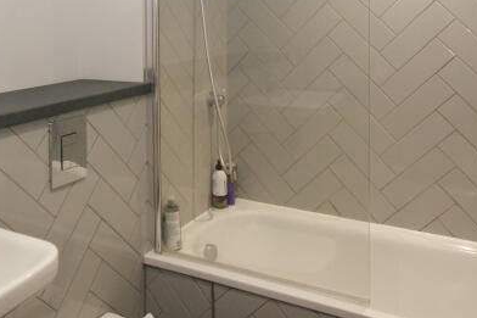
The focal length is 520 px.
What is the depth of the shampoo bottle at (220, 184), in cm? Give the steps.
Opposite edges: (220, 160), (219, 208)
Real span ≈ 21.7 cm
Apparent span = √((220 - 219)² + (208 - 160)²) = 48 px
Depth = focal length · real span / apparent span = 520 · 21.7 / 48 = 235.1 cm
